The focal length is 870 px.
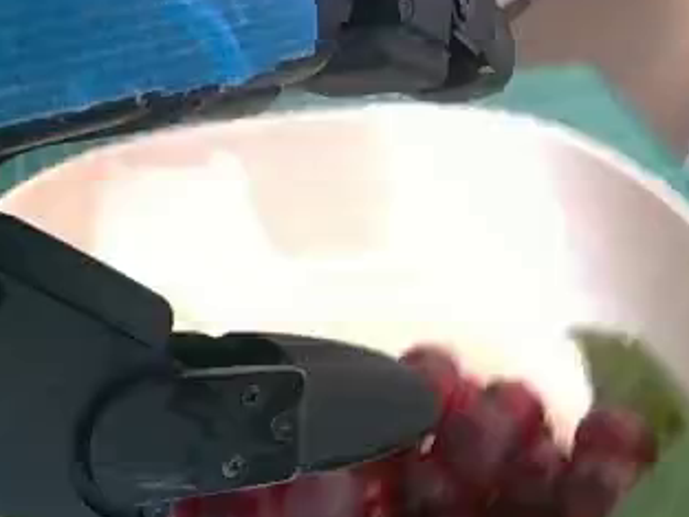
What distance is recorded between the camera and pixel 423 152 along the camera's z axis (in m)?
0.320

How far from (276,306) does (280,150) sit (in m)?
0.055

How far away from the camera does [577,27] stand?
2.030 meters

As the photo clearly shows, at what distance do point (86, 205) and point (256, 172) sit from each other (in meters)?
0.063

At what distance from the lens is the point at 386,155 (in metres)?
0.317

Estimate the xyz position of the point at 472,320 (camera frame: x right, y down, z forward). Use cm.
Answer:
(4.6, 2.2, 31.1)

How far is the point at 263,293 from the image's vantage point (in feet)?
1.017

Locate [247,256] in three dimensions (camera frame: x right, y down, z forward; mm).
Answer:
(-35, -1, 309)

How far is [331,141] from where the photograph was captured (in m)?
0.309

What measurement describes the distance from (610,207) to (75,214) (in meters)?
0.182

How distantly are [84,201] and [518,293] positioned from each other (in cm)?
15.7

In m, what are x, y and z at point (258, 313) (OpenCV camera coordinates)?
(-0.030, 0.019, 0.305)

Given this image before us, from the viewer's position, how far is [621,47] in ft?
6.476

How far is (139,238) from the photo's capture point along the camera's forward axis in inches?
11.05

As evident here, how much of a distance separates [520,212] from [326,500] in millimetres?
159

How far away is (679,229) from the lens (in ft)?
0.948

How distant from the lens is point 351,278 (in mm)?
323
